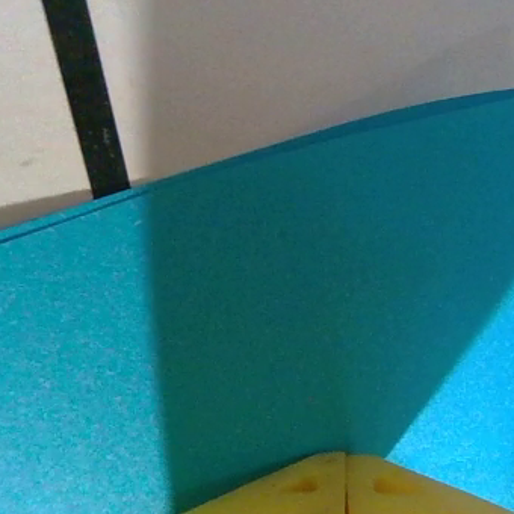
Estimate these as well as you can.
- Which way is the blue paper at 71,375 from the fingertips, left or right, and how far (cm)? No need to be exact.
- 3 cm left.
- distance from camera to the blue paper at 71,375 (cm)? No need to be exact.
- 6 cm.
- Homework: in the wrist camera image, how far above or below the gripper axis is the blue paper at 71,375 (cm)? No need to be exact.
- 3 cm up.
